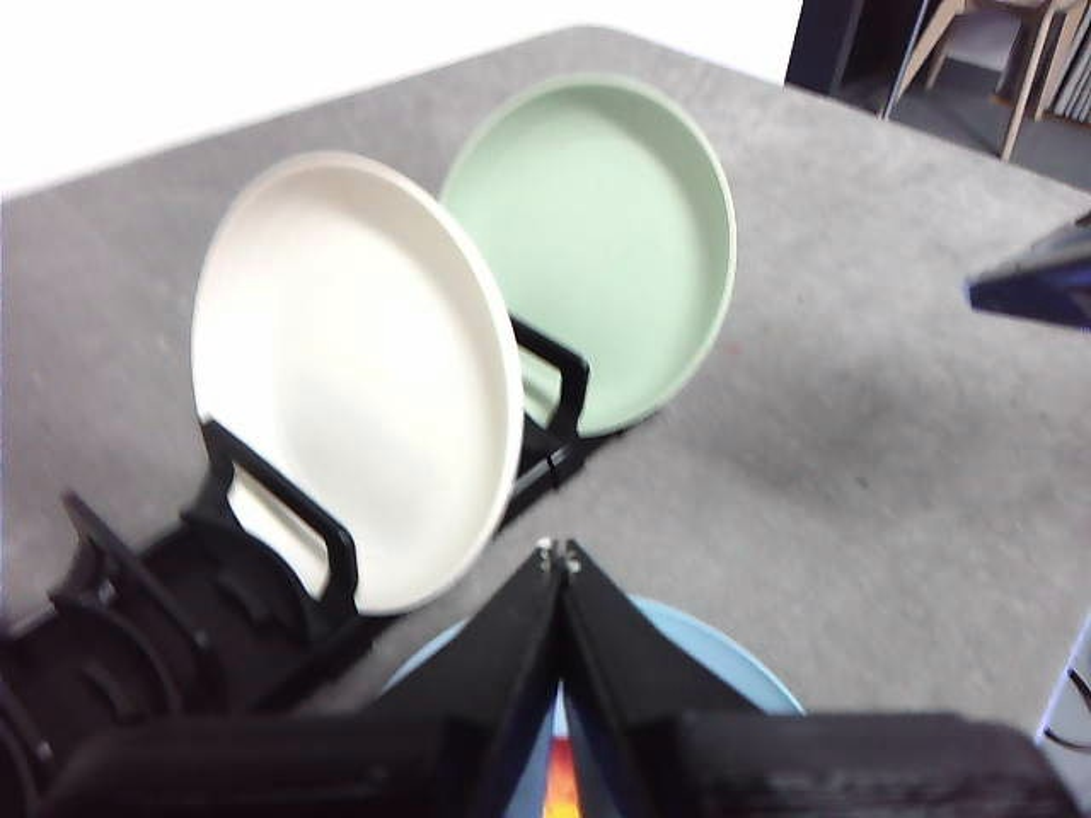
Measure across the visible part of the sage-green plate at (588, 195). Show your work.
True size ≈ 18.6 cm
Edges: (528, 92), (693, 370)
Size in pixels = sqrt((693 - 528)^2 + (370 - 92)^2) = 323 px
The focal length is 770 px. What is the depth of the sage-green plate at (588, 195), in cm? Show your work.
Distance = focal length * true size / size in pixels = 770 * 18.6 / 323 = 44.3 cm
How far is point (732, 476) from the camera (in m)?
0.45
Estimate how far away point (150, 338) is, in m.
0.53
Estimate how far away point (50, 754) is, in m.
0.28
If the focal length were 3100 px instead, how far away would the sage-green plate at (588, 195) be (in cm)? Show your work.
Distance = focal length * true size / size in pixels = 3100 * 18.6 / 323 = 178.5 cm
